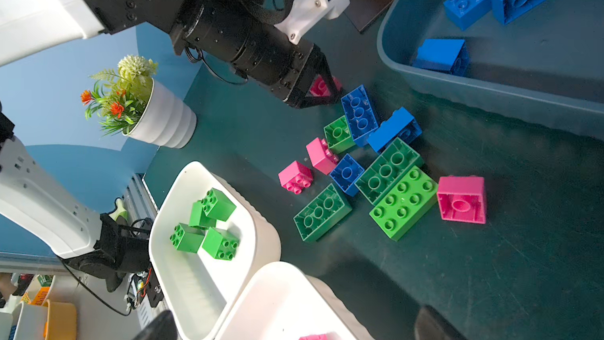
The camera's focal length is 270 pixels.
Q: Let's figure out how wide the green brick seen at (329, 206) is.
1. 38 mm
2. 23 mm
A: 1.
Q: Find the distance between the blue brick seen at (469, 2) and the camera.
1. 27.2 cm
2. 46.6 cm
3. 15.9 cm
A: 1.
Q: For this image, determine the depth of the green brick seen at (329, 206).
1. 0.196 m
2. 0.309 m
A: 2.
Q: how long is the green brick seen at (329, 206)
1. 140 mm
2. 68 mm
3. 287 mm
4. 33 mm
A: 2.
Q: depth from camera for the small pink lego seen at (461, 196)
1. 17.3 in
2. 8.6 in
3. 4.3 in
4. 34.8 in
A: 2.
